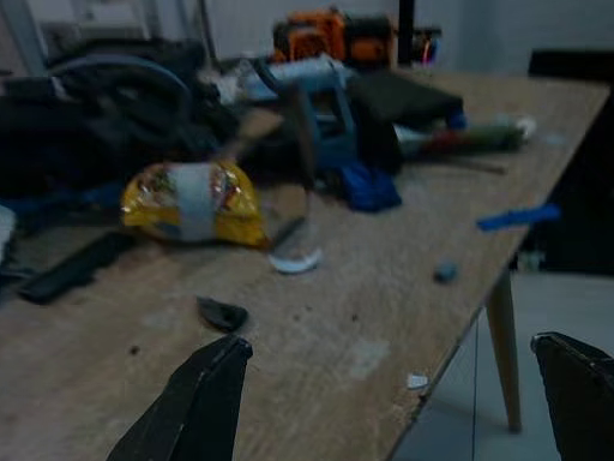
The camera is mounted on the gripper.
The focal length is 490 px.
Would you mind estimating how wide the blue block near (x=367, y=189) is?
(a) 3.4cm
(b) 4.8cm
b
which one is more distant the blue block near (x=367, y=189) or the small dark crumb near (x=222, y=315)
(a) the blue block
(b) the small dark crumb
a
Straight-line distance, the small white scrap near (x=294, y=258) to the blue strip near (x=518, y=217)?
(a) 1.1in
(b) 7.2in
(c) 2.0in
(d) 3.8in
b
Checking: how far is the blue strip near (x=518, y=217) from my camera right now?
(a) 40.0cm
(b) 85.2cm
a
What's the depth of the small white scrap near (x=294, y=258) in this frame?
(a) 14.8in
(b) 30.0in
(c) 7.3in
a
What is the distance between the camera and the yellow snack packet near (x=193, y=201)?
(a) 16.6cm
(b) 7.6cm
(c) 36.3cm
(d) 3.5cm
c
